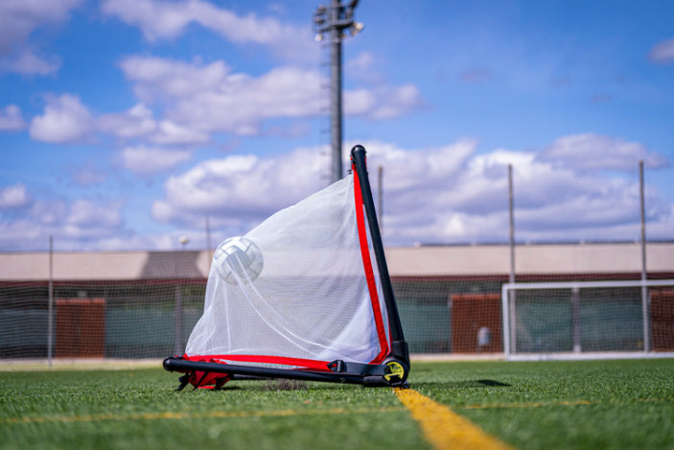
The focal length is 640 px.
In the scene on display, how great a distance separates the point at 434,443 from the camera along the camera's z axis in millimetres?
2404

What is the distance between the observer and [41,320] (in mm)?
18656

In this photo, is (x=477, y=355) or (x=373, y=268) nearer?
(x=373, y=268)

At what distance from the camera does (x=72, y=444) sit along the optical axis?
2531 millimetres

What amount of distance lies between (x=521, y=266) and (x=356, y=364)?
17564 mm

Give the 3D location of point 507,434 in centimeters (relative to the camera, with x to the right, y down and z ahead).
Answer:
(69, 85, 261)

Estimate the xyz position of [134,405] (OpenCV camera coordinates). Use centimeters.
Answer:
(-123, 110, 392)

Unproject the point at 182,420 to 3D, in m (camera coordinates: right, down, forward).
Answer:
(-0.74, 0.94, 3.10)

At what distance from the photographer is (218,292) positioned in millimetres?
5371

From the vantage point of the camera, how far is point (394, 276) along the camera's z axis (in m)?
21.7

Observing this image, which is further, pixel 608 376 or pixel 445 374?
pixel 445 374

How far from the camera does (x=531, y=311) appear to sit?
18.3 m

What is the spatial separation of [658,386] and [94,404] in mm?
4389

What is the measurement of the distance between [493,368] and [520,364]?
2292mm

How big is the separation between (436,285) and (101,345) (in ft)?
35.2

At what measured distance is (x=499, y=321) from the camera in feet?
66.7

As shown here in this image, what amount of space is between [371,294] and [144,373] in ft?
23.6

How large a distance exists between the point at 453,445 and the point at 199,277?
18.4 m

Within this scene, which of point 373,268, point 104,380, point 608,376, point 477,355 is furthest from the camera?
point 477,355

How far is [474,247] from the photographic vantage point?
22125 mm

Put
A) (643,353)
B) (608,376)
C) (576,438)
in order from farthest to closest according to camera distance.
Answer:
(643,353), (608,376), (576,438)

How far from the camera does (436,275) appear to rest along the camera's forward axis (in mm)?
21625

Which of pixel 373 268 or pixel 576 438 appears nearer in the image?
pixel 576 438
